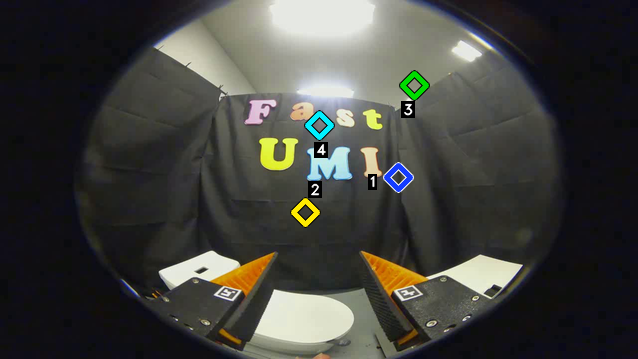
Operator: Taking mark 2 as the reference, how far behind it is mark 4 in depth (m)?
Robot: 0.22 meters.
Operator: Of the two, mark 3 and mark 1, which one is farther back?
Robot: Mark 3.
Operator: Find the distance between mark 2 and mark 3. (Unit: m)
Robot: 3.33 meters.
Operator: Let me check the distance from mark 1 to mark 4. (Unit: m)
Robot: 0.89 meters.
